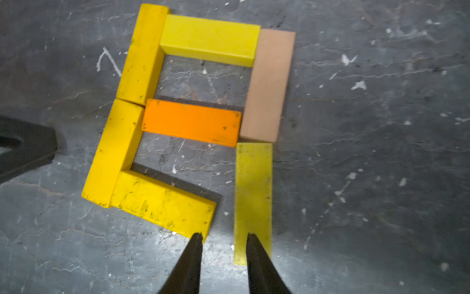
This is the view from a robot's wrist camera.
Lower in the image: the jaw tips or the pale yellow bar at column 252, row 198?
The jaw tips

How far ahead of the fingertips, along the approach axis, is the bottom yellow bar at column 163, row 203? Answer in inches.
1.7 inches

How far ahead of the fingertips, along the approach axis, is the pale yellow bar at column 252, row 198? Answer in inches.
1.5 inches

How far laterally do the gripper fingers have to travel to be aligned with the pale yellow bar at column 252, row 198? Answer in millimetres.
Right: 20 millimetres

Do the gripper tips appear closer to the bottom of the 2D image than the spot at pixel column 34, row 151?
Yes

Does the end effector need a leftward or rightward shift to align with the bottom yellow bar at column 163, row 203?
Left

